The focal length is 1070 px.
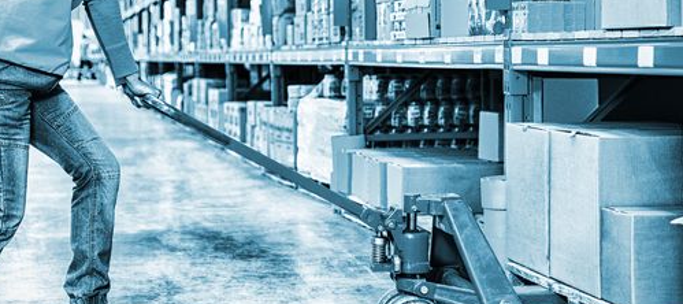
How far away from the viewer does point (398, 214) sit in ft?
10.9

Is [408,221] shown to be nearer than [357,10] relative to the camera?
Yes

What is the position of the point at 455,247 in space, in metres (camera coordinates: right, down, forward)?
(0.35, 0.30, 3.34)

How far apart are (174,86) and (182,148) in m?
4.82

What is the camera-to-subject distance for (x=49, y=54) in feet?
9.61

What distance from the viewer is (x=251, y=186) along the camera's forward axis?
7595 mm

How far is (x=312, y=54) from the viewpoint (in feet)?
23.5

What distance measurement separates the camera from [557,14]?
384 cm

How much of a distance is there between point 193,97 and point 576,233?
10.3 m

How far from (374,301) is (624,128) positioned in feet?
3.93

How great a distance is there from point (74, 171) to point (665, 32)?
1.73 metres

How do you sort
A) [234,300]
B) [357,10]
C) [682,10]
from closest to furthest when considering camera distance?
1. [682,10]
2. [234,300]
3. [357,10]

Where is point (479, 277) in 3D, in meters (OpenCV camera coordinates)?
(0.39, 0.36, 3.05)

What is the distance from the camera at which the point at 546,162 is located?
338cm

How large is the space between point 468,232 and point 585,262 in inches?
13.8

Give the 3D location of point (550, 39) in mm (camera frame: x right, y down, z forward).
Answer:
(717, -387, 3656)

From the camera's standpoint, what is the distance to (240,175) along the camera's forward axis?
26.9 feet

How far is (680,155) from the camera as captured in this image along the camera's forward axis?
3.11m

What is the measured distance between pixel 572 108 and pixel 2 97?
2238mm

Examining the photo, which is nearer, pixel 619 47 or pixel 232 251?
pixel 619 47

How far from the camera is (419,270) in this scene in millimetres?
3273

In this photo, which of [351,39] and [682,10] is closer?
[682,10]

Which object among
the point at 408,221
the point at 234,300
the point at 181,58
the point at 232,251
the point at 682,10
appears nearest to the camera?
the point at 682,10
